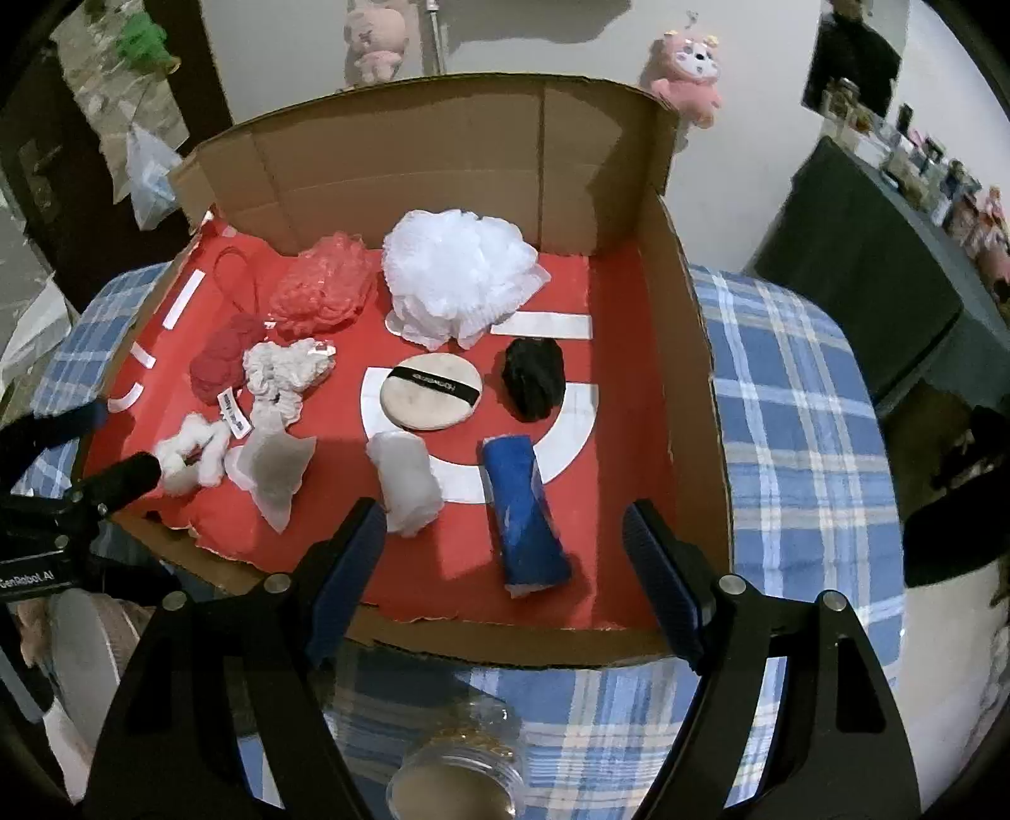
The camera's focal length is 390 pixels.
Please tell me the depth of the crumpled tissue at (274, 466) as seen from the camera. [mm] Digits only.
175
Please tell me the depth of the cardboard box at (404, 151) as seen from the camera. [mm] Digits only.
215
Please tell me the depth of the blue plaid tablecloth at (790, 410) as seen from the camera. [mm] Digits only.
206
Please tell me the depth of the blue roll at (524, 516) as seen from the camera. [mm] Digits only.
166
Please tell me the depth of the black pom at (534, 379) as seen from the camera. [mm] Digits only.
182
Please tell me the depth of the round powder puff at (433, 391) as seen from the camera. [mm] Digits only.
202
